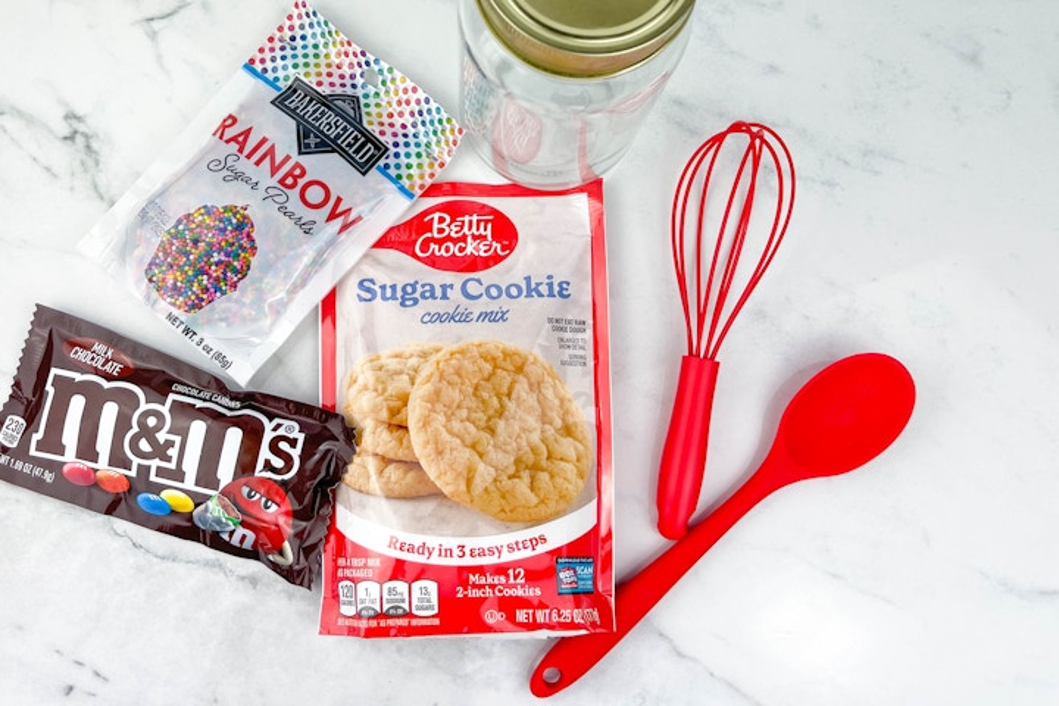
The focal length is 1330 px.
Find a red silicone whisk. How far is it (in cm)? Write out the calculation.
Pixel: (714, 289)
Endpoints: (667, 536), (749, 124)
Apparent size = sqrt((749 - 667)^2 + (536 - 124)^2) = 420 px
Actual size: about 15.8 cm
Distance from the camera = focal length * actual size / apparent size = 1330 * 15.8 / 420 = 50.0 cm
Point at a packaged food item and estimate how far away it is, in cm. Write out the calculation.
Pixel: (475, 418)
Endpoints: (458, 630), (493, 189)
Apparent size = sqrt((493 - 458)^2 + (630 - 189)^2) = 442 px
Actual size: about 15.9 cm
Distance from the camera = focal length * actual size / apparent size = 1330 * 15.9 / 442 = 47.8 cm
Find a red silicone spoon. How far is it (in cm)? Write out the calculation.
Pixel: (796, 453)
Endpoints: (534, 692), (902, 365)
Apparent size = sqrt((902 - 534)^2 + (692 - 365)^2) = 492 px
Actual size: about 17.8 cm
Distance from the camera = focal length * actual size / apparent size = 1330 * 17.8 / 492 = 48.1 cm
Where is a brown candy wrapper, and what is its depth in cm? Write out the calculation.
Pixel: (169, 446)
Endpoints: (11, 390), (331, 508)
Apparent size = sqrt((331 - 11)^2 + (508 - 390)^2) = 341 px
Actual size: about 12.4 cm
Distance from the camera = focal length * actual size / apparent size = 1330 * 12.4 / 341 = 48.4 cm
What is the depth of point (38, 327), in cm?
49.0
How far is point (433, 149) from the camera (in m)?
0.492
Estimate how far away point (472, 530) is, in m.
0.478
